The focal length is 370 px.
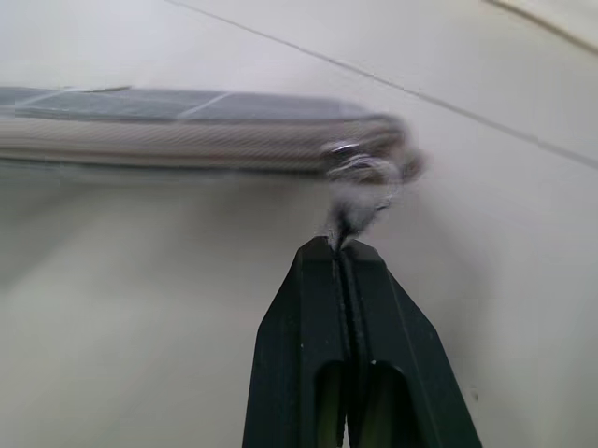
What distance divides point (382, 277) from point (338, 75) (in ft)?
0.58

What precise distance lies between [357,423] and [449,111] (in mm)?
174

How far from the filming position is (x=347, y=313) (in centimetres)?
6.7

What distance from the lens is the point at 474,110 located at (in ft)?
0.63

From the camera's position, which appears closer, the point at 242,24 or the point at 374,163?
the point at 374,163

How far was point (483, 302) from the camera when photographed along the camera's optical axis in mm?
120

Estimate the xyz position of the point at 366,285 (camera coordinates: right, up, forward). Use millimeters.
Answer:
(14, -12, 69)

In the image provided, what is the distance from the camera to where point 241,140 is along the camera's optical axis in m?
0.08

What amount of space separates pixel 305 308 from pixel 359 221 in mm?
27

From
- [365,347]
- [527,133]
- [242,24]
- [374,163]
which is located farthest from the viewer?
[242,24]

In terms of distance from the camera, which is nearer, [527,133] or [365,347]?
[365,347]

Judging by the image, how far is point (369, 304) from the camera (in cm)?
6.5

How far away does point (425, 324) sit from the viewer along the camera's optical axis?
0.06 meters

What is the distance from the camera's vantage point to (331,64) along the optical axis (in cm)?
22.6

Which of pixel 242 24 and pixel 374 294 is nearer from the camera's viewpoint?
pixel 374 294

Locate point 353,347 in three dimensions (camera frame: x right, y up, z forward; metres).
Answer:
(0.010, -0.021, 0.061)

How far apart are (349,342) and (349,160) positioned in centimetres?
4.1

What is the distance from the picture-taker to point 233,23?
0.27m

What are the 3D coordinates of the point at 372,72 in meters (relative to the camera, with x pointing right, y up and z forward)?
(0.046, 0.090, 0.218)

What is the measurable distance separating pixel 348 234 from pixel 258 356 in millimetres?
35

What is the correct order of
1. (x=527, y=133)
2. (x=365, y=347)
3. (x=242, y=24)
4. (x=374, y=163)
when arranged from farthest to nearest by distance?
(x=242, y=24), (x=527, y=133), (x=374, y=163), (x=365, y=347)

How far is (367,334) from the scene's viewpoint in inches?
2.39
